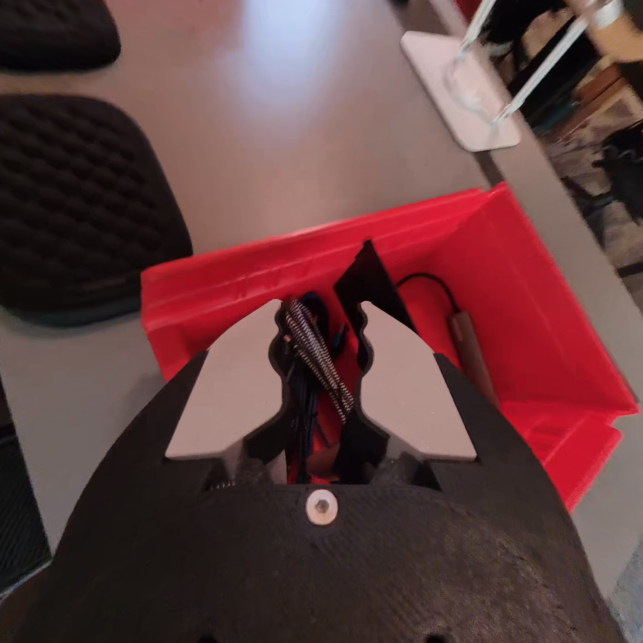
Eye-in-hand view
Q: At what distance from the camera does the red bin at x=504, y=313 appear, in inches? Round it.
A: About 10 in.
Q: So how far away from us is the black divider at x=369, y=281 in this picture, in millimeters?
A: Somewhere near 200 mm.
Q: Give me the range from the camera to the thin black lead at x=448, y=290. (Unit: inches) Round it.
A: That's 12 in.
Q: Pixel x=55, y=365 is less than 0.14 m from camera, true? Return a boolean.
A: false
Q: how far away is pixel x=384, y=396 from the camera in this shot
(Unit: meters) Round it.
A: I'd say 0.08 m.
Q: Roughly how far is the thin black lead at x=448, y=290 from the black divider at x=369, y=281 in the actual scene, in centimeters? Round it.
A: Close to 15 cm.
